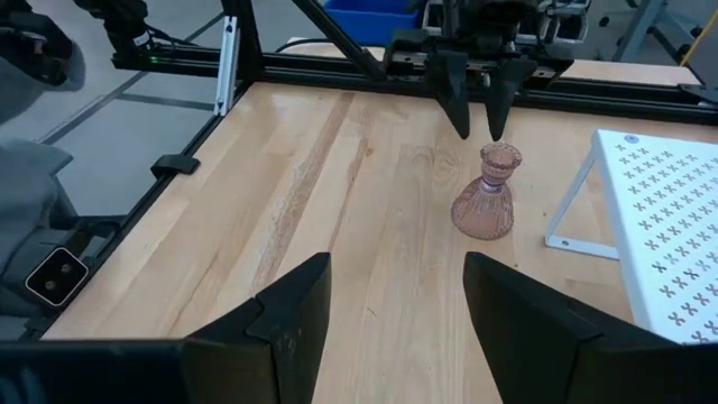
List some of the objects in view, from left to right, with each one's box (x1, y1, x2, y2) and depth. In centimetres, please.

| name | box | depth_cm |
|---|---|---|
| white perforated metal stand | [214, 17, 240, 117] | 56.1 |
| white perforated metal stand | [544, 149, 618, 259] | 38.4 |

